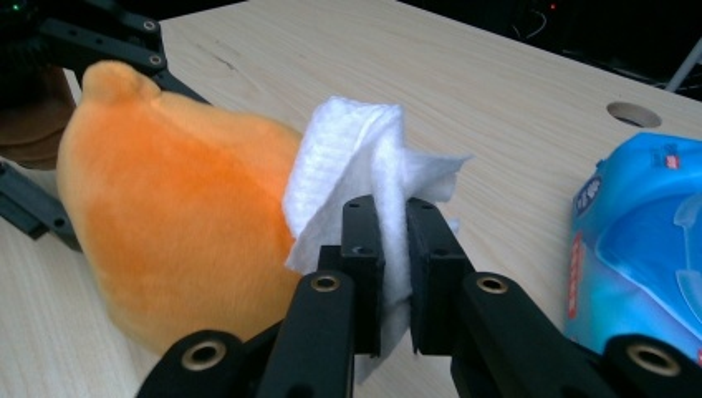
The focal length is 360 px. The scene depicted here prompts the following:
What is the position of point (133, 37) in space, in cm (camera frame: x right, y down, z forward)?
(-10.8, -8.0, 17.7)

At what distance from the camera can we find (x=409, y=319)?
3.42 inches

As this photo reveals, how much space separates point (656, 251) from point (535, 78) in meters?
0.31

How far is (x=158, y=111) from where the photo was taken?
0.410ft

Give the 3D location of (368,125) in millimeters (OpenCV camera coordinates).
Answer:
(6, -24, 119)

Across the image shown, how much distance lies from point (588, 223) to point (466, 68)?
282 mm

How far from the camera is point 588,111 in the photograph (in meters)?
0.37

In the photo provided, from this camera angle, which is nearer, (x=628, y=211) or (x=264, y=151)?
(x=264, y=151)

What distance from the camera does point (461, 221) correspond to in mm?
257

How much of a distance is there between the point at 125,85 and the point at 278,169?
0.07 m

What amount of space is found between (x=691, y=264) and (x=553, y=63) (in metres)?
0.37

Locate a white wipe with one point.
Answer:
(365, 166)

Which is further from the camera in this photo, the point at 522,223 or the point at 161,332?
the point at 522,223

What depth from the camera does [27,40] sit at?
15.4cm

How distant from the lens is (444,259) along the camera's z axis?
2.89 inches

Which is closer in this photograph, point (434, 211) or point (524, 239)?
point (434, 211)

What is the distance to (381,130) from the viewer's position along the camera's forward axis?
120mm

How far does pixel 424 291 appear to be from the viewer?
0.07 metres
